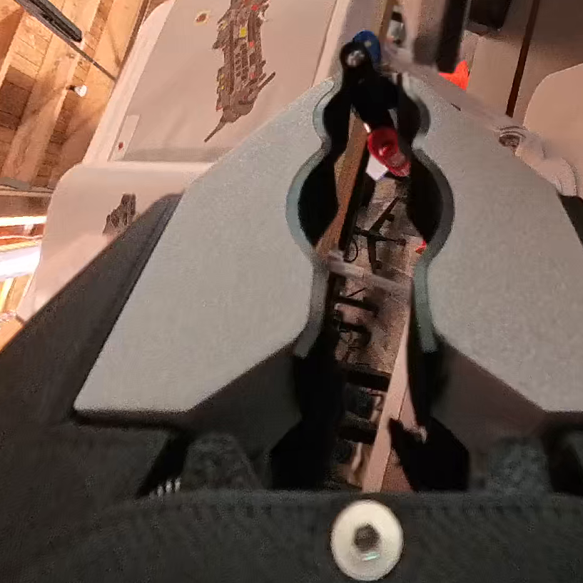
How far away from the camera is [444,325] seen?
7.4 cm

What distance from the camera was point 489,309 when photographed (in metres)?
0.07

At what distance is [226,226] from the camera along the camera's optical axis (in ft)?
0.30

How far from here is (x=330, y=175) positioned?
0.342 feet

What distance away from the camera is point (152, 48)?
0.45 metres

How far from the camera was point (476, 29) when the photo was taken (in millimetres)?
577

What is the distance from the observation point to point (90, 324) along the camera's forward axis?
80 millimetres

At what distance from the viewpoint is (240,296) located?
0.266 feet

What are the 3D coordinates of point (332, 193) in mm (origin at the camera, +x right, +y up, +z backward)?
(8, 19, -109)

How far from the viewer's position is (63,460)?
0.226 feet
